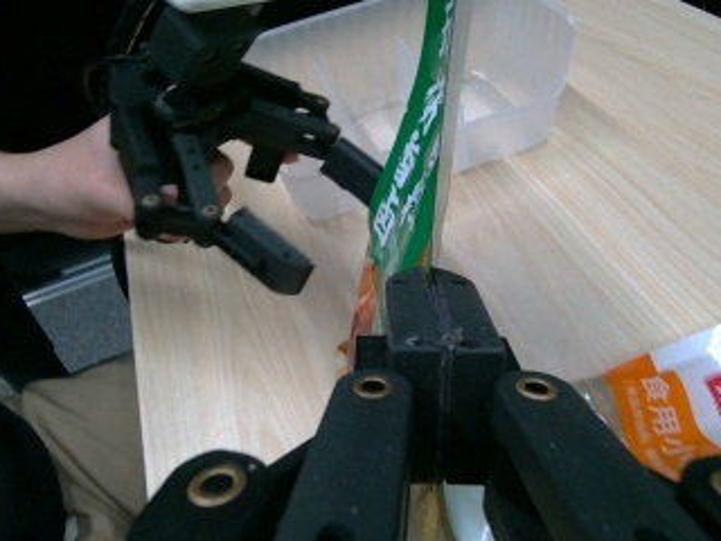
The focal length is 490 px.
front-most of the point at (485, 269), the point at (266, 64): The point at (485, 269)
range to the point at (508, 233): 34 centimetres
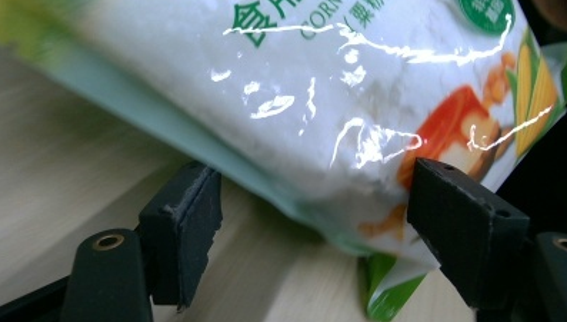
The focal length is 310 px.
front-most of the point at (246, 235), the point at (416, 69): The point at (416, 69)
range to the point at (459, 195): 7 centimetres
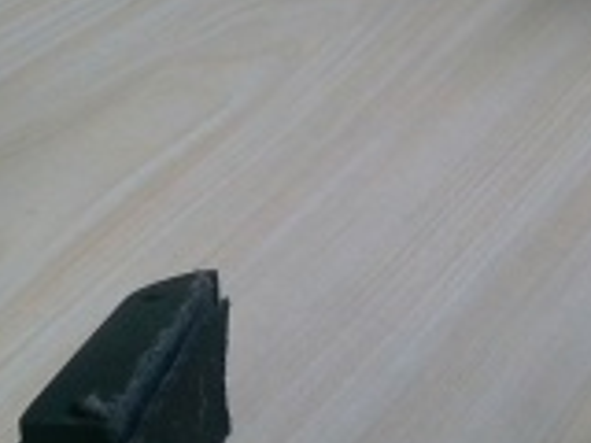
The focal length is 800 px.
front-most of the point at (108, 389), the point at (42, 249): The point at (108, 389)
range to the point at (175, 167): 22 centimetres
